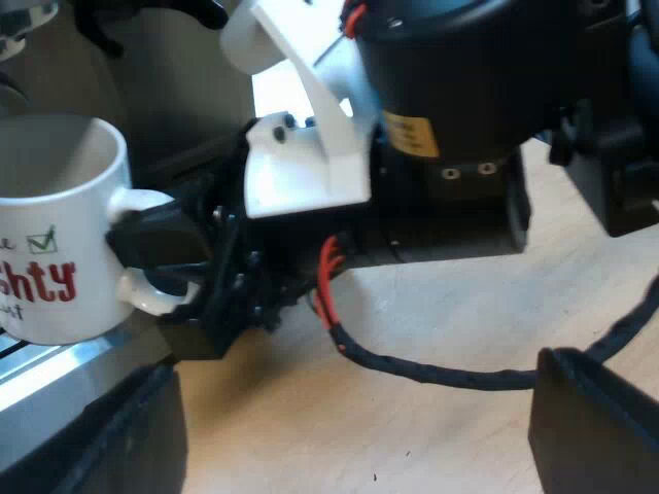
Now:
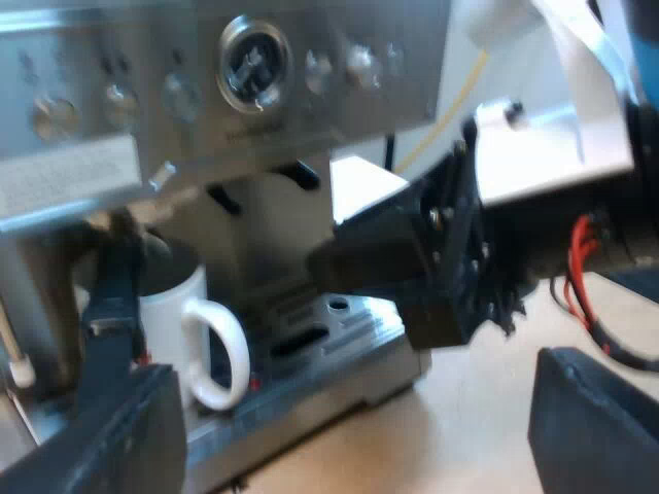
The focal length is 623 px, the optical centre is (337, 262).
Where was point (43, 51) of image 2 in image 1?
out of view
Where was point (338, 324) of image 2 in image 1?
hidden
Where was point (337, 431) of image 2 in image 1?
hidden
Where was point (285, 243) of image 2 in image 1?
[193, 104]
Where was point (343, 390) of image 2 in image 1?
hidden
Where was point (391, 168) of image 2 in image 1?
hidden
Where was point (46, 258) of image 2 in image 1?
out of view
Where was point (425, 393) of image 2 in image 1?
[364, 275]
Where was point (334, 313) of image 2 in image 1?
hidden
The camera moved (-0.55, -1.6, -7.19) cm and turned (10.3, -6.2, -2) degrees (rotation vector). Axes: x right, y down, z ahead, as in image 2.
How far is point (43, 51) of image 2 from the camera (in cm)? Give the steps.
Match in image 1: out of view, so can't triangulate
Estimated depth ≈ 25.6 cm
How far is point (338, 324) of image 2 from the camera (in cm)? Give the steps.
Match in image 1: hidden, so can't triangulate
Estimated depth ≈ 51.7 cm
